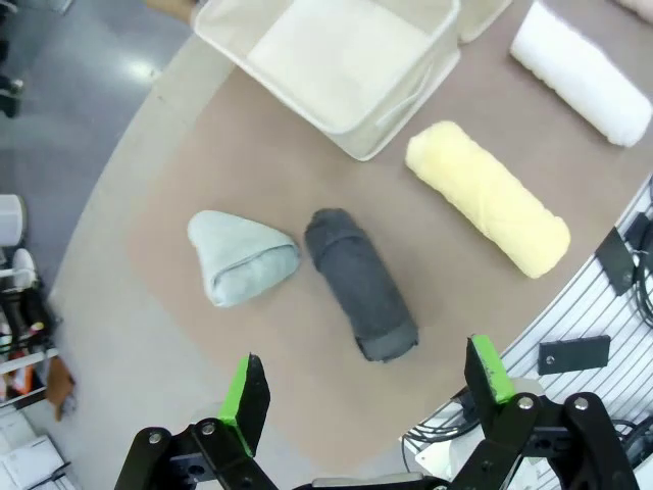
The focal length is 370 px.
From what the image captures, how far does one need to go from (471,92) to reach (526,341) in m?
0.43

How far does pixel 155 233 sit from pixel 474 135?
21.62 inches

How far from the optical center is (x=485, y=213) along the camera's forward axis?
397mm

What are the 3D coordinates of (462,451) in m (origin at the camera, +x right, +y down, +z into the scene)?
(0.252, 0.368, 0.572)

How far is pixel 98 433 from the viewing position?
6.924 feet

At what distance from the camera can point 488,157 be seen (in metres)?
0.39

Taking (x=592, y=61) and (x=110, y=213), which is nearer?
(x=592, y=61)

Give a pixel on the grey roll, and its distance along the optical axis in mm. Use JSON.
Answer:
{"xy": [359, 282], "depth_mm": 448}

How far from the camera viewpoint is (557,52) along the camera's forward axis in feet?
1.13

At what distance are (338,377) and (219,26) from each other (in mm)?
544

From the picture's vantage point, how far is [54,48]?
1.94 m

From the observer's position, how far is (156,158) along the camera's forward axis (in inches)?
65.23

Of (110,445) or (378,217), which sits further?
(110,445)

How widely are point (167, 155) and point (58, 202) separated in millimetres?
1053

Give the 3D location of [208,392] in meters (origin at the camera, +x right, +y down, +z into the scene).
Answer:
(-0.580, 0.715, 1.701)

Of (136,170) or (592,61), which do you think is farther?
(136,170)

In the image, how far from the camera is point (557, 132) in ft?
1.37

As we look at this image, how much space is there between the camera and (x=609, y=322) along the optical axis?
0.53 metres
